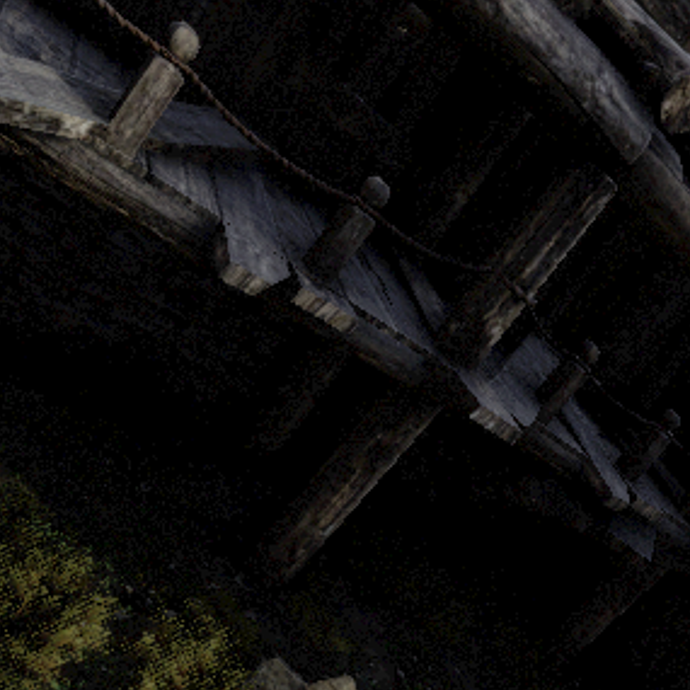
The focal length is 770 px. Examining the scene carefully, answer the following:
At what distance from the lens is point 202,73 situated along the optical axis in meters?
6.81

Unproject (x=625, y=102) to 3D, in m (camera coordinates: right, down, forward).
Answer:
(1.98, -1.65, 5.62)

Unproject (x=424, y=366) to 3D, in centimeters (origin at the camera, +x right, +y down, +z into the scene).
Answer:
(62, 21, 592)

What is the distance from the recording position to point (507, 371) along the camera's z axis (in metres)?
6.91

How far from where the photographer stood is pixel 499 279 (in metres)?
5.97

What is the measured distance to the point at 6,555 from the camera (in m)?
5.01

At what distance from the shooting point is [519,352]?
795 centimetres

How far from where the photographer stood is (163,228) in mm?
4860

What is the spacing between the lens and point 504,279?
5.95 metres

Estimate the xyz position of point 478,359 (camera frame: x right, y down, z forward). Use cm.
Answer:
(108, 16, 620)

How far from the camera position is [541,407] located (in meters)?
6.88

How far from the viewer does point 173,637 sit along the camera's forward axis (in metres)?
5.10

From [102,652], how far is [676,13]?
26.0 feet
